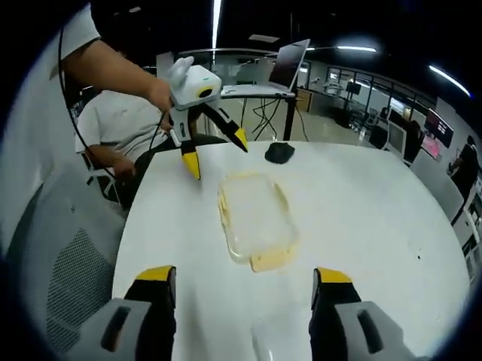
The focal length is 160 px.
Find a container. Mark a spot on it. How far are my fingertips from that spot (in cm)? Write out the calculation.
Where the fingertips would meet: pixel (255, 255), depth ≈ 12.8 cm
Container: pixel (257, 218), depth ≈ 25.7 cm
Forward = object depth − fingertip depth = 25.7 − 12.8 = 12.9 cm
Right of the fingertips ≈ 1.3 cm
Down from the fingertips ≈ -1.1 cm
Straight-line distance = √(forward² + right² + down²) = √(12.9² + 1.3² + (-1.1)²) = 13.0 cm
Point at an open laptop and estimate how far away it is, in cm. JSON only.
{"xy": [286, 68], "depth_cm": 49.3}
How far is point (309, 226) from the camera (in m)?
0.245
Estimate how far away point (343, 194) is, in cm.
30.5
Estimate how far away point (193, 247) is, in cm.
21.3
